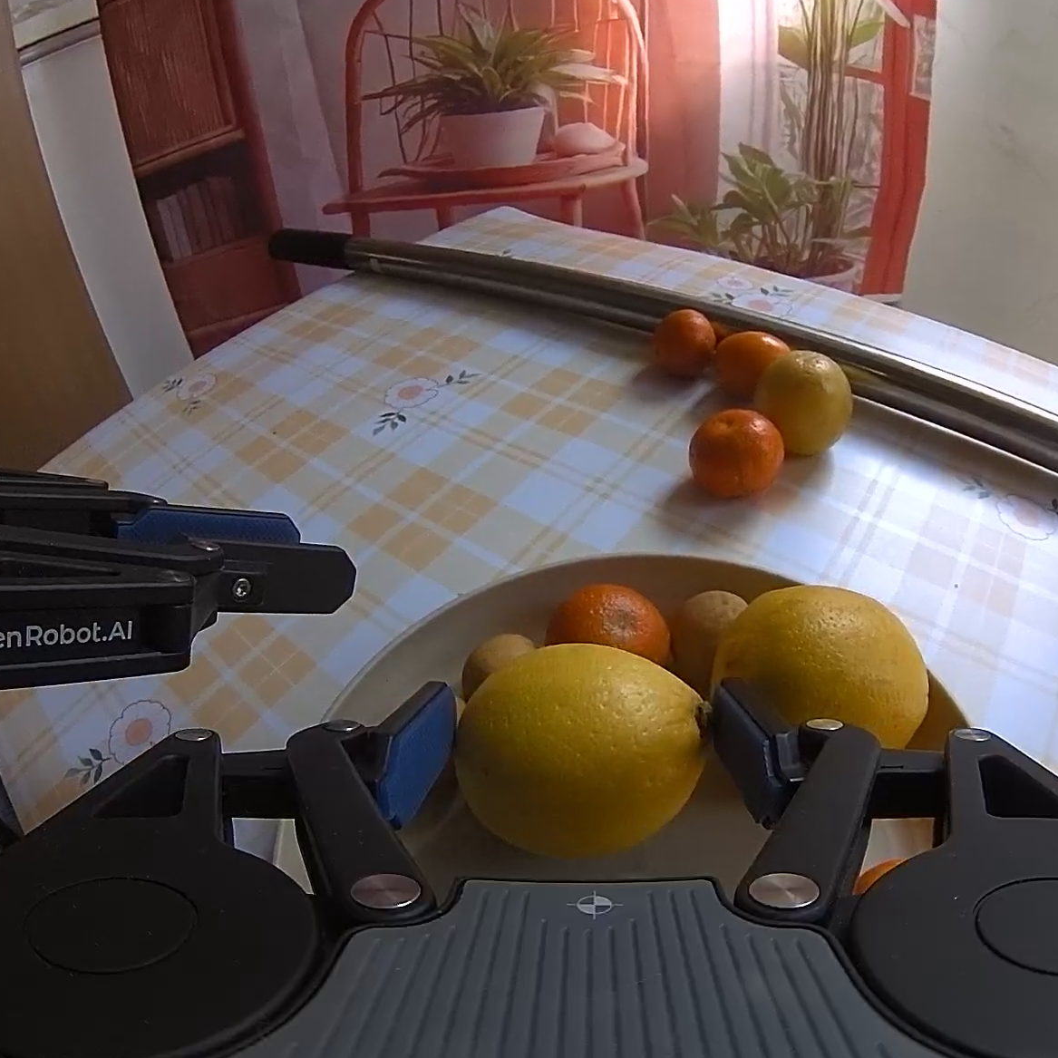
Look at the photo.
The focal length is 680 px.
Which side of centre would the tan fruit at [705, 614] appear on in a copy of this photo wrongly mirrored left-to-right twice, right or left? right
Seen through the front of a slide of this image, which side holds the tan fruit at [705, 614], left or right? right
